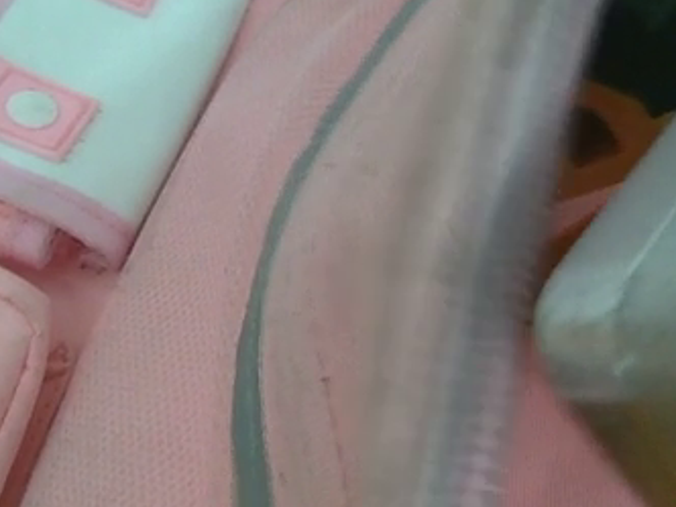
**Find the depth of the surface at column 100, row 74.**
0.219 m.

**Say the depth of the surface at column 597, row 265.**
0.072 m.

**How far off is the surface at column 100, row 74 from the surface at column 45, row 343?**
0.075 m.

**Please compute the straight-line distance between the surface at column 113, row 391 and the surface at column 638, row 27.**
0.124 m.

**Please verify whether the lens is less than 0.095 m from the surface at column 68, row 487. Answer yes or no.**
No.

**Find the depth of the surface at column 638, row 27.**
0.104 m.

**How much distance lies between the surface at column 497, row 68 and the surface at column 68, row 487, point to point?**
0.129 m.

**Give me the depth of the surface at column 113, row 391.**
0.170 m.

